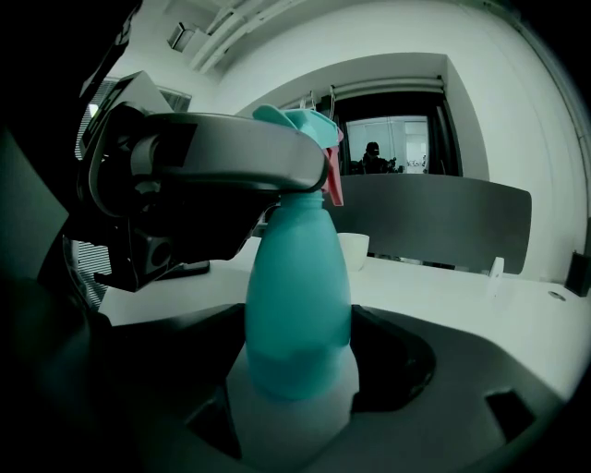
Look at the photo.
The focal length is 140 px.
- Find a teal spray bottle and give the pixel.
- column 298, row 297
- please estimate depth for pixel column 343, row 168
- 0.910 metres
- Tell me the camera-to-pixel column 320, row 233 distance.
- 0.069 metres
